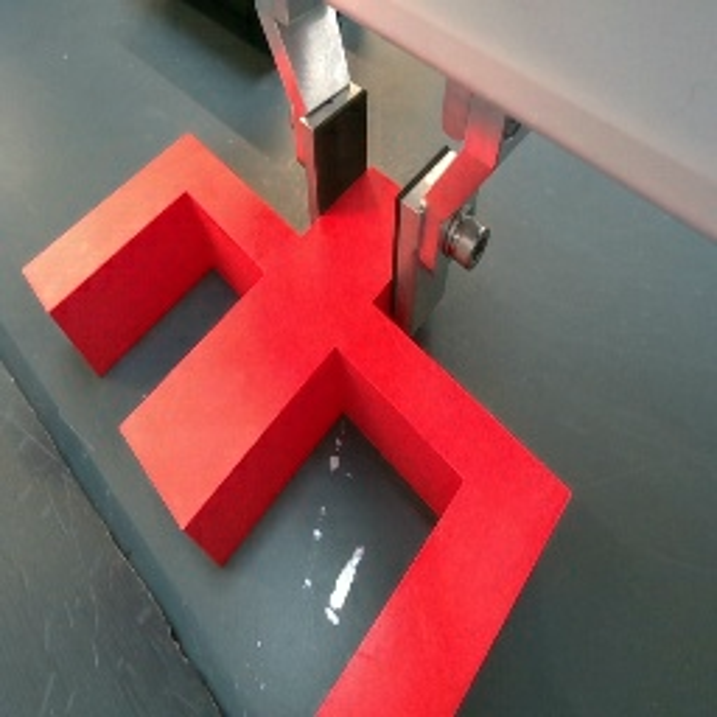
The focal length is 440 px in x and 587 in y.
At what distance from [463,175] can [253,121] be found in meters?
0.139

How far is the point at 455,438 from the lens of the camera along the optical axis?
0.387ft

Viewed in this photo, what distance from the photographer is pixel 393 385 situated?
0.126 metres

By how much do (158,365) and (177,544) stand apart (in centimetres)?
5.3

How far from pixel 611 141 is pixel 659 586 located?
0.340ft

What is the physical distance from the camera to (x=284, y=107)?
218 mm

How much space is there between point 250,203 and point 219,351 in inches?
1.94

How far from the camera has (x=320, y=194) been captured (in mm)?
151

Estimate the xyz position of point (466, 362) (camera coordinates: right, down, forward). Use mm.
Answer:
(40, 1, 152)

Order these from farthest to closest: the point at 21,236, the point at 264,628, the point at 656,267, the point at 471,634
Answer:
1. the point at 21,236
2. the point at 656,267
3. the point at 264,628
4. the point at 471,634

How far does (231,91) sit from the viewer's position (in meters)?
0.226

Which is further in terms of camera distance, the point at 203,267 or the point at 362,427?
the point at 203,267

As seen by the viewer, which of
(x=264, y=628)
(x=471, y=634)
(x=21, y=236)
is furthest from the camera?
(x=21, y=236)

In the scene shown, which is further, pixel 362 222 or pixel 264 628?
pixel 362 222

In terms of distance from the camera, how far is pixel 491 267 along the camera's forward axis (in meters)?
0.168

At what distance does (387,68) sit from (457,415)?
16.3 centimetres

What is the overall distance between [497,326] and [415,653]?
0.302 ft

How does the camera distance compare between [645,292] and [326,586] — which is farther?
[645,292]

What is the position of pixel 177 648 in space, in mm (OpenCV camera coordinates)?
(-45, 56, 112)

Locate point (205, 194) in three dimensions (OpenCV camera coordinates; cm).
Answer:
(-5.4, -4.6, 16.2)

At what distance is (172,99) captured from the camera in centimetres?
22.6

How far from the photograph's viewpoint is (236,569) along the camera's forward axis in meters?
0.129

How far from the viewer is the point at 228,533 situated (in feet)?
0.427
